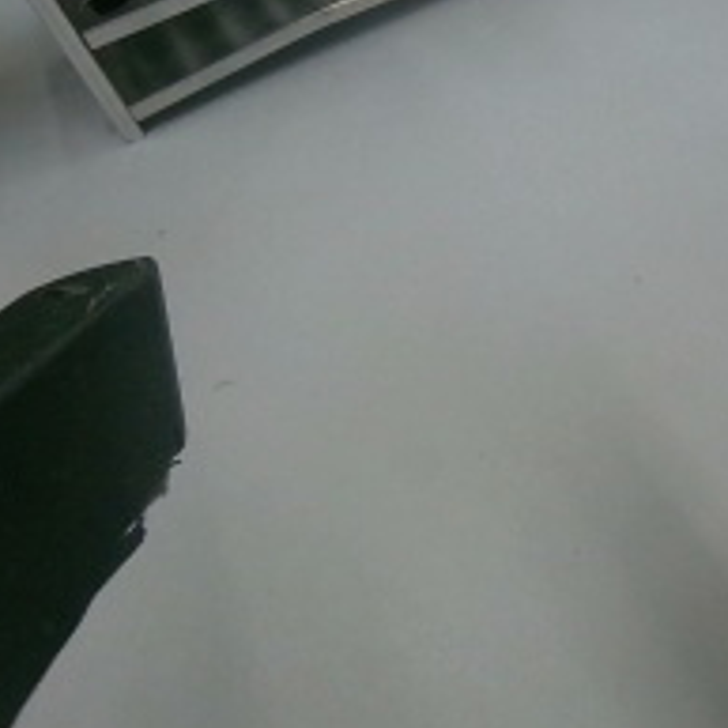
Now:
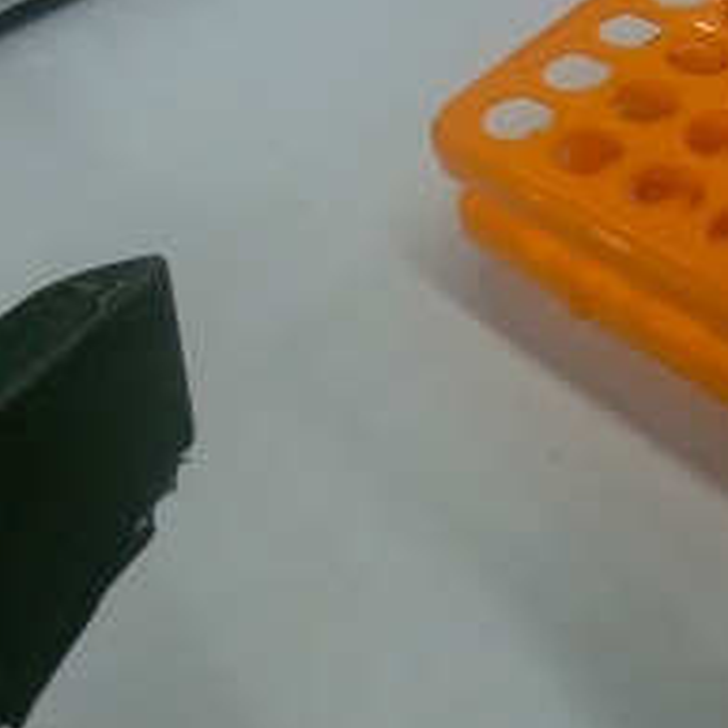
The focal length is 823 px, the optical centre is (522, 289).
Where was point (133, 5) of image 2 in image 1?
[445, 41]
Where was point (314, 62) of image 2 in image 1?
[679, 155]
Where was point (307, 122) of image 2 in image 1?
[676, 247]
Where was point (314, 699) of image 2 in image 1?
out of view
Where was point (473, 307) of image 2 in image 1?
out of view
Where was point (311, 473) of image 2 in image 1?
out of view
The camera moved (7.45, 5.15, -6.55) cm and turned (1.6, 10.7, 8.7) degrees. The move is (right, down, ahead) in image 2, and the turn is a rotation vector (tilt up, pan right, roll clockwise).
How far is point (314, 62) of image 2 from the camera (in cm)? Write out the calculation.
In image 1: (679, 155)
Lens distortion: small
Without the rotation = (679, 155) rotated by (-1.6, -10.7, -8.7) degrees = (504, 170)
Disparity in x = 504 − 314 = 190 px
Pixels from centre = 504 − 522 = -18 px
Depth = (focal length × move right − pixels from centre × move ahead) ÷ disparity = (823 × 7.45 − (-18) × (-6.55)) ÷ 190 = (6131.35 − 117.9) ÷ 190 = 6013.45 ÷ 190 = 31.6 cm
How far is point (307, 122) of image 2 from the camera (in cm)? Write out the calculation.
In image 1: (676, 247)
Lens distortion: small
Without the rotation = (676, 247) rotated by (-1.6, -10.7, -8.7) degrees = (515, 260)
Disparity in x = 515 − 307 = 208 px
Pixels from centre = 515 − 522 = -7 px
Depth = (focal length × move right − pixels from centre × move ahead) ÷ disparity = (823 × 7.45 − (-7) × (-6.55)) ÷ 208 = (6131.35 − 45.85) ÷ 208 = 6085.5 ÷ 208 = 29.3 cm
